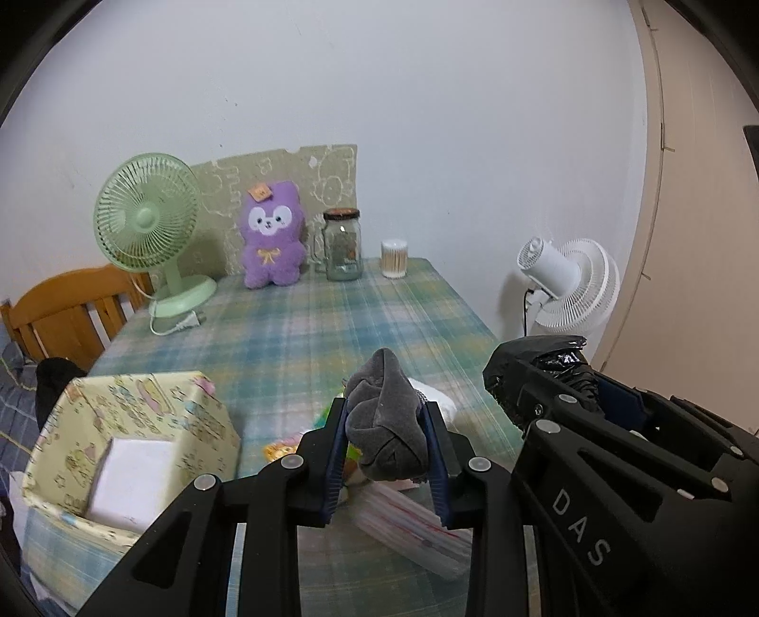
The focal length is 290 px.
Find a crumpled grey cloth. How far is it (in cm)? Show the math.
Pixel: (384, 423)
Endpoints: (346, 420), (419, 410)
Size in pixels = √((419 − 346)² + (420 − 410)²) = 74 px
Actual size ≈ 2.6 cm
Distance = focal length × actual size / size in pixels = 290 × 2.6 / 74 = 10.2 cm
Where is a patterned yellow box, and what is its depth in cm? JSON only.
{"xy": [143, 423], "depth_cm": 21.2}
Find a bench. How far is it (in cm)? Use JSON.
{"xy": [304, 332], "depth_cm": 43.0}
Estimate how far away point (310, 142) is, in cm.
51.6
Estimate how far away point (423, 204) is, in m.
0.646
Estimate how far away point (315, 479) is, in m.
0.070
